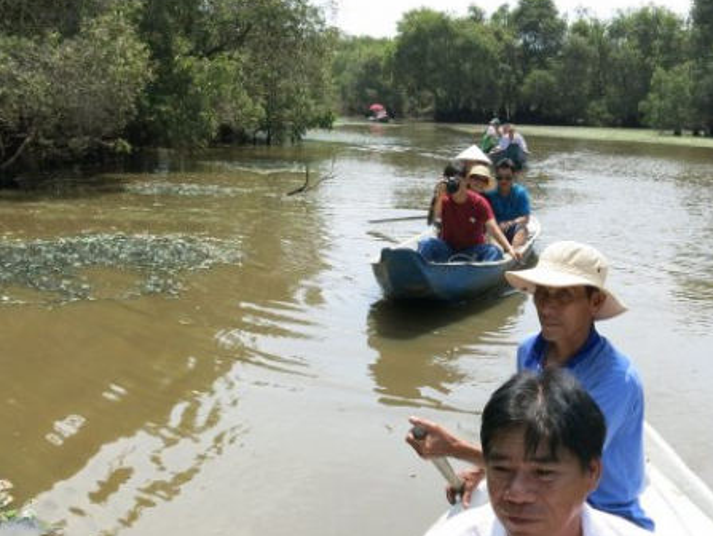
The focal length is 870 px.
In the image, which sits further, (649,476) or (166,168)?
(166,168)

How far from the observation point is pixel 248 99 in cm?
2491

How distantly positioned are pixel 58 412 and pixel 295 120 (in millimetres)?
23921

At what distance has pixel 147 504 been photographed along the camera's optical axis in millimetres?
4499

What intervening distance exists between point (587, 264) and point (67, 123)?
51.5 ft

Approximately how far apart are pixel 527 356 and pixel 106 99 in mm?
14395

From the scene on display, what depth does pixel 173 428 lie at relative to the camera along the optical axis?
5509mm

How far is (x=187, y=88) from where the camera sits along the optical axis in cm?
2182

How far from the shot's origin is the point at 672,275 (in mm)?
10655

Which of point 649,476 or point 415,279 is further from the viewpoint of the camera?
point 415,279

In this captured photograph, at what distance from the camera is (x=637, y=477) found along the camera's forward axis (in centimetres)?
276

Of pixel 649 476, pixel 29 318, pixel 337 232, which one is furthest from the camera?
pixel 337 232

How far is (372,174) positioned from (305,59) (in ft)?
14.7

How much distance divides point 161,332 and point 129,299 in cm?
113

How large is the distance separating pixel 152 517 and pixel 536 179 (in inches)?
817

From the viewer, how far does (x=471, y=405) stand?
611 cm

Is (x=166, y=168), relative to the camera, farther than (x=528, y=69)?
No

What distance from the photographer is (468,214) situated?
875 cm

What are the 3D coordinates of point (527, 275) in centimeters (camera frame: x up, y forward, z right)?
(-2, 291, 58)

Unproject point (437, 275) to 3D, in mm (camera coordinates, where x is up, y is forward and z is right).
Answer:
(-65, 8129, 767)

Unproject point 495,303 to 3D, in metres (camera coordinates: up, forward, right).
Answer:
(-0.37, 8.98, 1.45)

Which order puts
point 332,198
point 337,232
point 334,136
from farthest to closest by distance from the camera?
point 334,136 → point 332,198 → point 337,232

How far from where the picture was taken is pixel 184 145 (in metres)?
23.2
